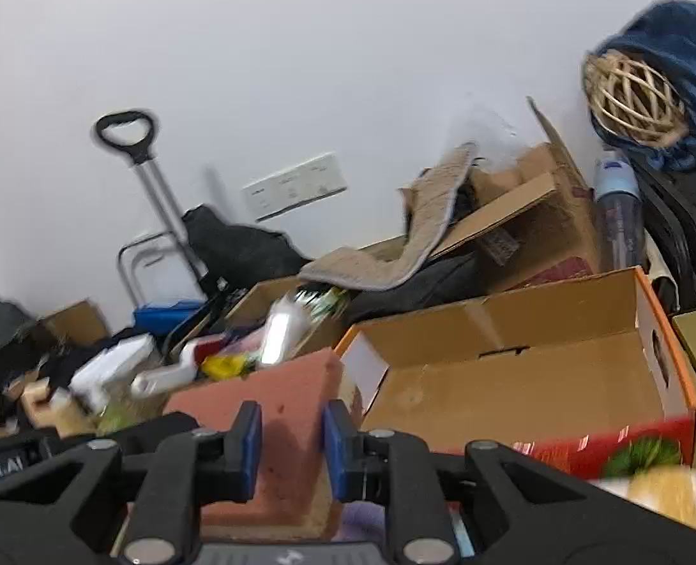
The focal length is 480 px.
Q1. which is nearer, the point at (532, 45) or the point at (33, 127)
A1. The point at (532, 45)

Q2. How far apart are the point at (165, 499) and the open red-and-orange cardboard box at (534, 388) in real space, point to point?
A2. ~16.6 inches

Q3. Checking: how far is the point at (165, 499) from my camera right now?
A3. ~2.6 inches

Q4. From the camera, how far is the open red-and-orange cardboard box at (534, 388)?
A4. ~16.8 inches

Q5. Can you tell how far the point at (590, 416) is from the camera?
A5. ~14.0 inches

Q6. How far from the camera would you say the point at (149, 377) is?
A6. ~22.1 inches

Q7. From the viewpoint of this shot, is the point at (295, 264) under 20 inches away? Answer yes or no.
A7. No

